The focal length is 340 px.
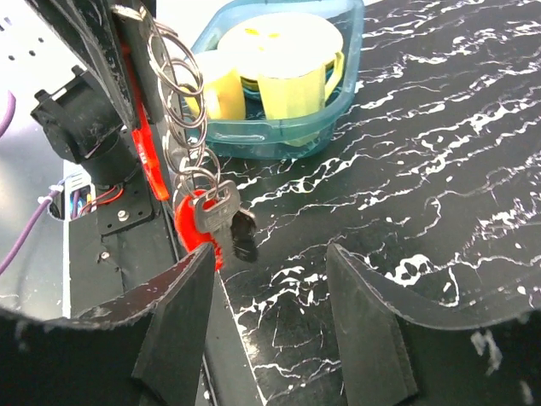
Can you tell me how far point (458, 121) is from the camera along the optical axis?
1.471 ft

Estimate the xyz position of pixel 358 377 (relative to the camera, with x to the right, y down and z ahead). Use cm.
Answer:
(2.5, 4.9, 9.3)

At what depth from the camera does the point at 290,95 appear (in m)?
0.38

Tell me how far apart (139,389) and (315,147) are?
1.275 ft

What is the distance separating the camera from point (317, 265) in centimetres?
35.1

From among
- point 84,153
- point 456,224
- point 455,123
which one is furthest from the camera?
point 455,123

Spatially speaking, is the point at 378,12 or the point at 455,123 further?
the point at 378,12

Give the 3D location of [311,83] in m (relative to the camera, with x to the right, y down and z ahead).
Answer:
(0.047, -0.136, 0.379)

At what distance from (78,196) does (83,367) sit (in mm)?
488

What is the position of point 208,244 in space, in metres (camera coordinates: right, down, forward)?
(-0.026, 0.018, 0.142)

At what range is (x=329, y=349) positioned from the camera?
298 mm

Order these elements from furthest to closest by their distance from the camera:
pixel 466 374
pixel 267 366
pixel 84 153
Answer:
pixel 84 153 → pixel 267 366 → pixel 466 374

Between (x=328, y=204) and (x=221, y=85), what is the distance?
19.5cm

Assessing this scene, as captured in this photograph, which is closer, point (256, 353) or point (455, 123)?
point (256, 353)

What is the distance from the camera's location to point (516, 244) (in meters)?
0.33

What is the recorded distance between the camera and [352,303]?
0.323 feet

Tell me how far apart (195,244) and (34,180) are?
1.599ft

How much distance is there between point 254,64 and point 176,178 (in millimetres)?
445

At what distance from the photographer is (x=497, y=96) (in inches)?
18.40

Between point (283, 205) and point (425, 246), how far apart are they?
0.16m

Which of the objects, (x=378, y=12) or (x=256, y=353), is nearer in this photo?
(x=256, y=353)

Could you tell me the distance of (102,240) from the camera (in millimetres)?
410

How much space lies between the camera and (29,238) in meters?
0.43
